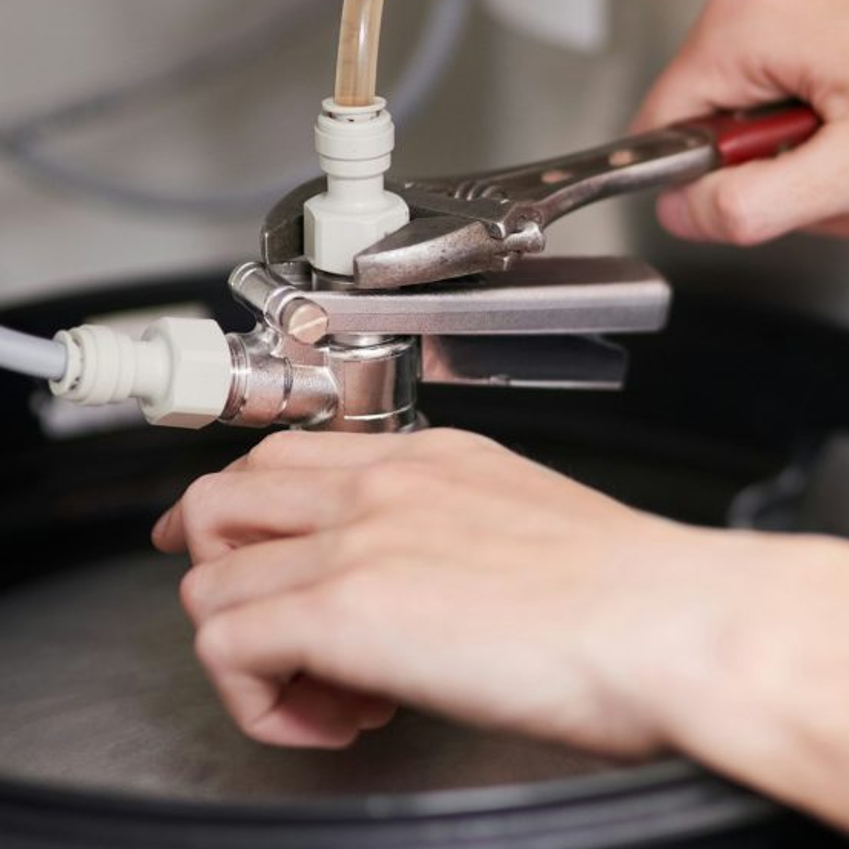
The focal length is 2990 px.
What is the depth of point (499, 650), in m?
0.65
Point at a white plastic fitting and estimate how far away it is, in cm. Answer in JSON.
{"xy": [149, 369], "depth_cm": 71.0}
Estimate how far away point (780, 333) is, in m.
0.94
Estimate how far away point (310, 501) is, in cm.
69.1
